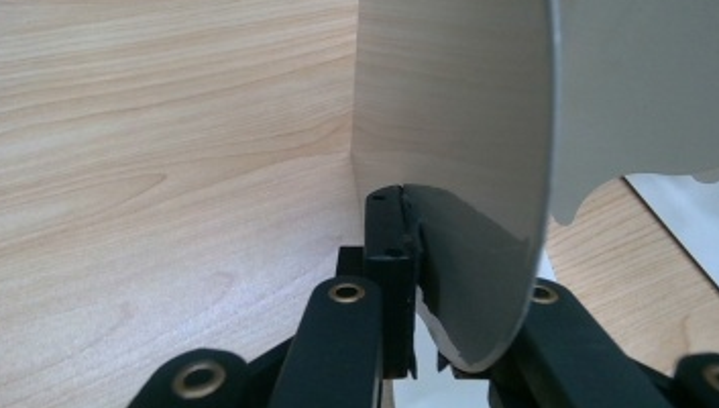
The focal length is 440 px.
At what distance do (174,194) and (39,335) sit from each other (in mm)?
77

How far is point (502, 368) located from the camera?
0.240ft

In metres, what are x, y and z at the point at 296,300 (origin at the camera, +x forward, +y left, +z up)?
(0.192, 0.027, -0.042)

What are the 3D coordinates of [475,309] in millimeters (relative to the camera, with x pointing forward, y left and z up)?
(78, -21, -18)

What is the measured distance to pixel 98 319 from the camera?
183mm

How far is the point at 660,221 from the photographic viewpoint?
0.225 m

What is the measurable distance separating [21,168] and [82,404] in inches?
4.75

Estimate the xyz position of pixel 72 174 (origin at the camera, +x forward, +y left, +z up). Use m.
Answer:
(0.217, 0.139, 0.014)

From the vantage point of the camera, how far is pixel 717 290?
20.6cm

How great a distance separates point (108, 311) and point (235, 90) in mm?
131

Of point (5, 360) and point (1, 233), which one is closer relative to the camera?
point (5, 360)

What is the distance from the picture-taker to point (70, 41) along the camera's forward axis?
0.263 metres

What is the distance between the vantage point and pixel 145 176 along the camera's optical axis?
0.718 ft

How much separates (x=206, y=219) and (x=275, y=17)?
152mm

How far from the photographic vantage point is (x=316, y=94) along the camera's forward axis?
0.254m

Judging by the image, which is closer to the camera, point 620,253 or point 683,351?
point 683,351

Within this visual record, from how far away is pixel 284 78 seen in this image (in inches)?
10.21

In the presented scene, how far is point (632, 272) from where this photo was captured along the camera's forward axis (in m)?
0.208

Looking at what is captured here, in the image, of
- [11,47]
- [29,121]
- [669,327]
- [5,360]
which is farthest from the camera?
[11,47]

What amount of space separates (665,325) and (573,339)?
175mm

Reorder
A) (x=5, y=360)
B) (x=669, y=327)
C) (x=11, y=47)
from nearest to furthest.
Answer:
1. (x=5, y=360)
2. (x=669, y=327)
3. (x=11, y=47)

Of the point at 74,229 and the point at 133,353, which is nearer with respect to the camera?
the point at 133,353

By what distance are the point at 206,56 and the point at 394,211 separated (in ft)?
0.701
